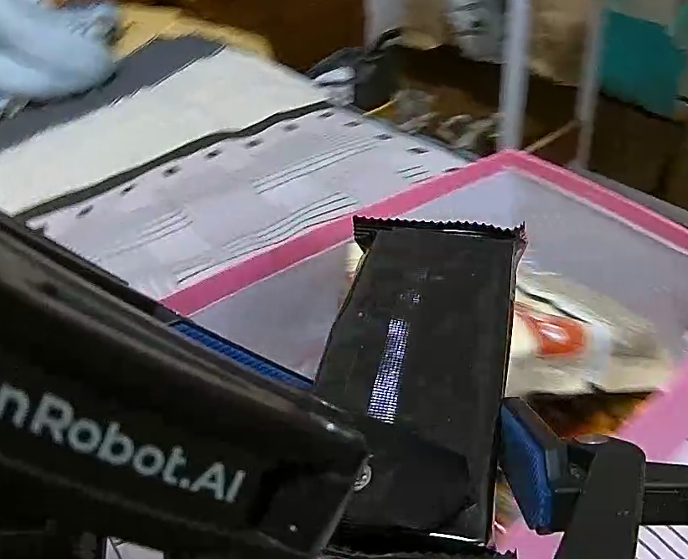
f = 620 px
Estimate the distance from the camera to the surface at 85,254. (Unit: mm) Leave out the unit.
529
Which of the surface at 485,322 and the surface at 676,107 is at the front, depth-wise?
surface at 485,322
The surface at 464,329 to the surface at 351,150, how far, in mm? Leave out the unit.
518
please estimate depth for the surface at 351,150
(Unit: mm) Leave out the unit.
648
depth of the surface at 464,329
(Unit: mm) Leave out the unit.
152
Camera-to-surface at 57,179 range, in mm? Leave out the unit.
668
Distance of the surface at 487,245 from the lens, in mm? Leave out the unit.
178
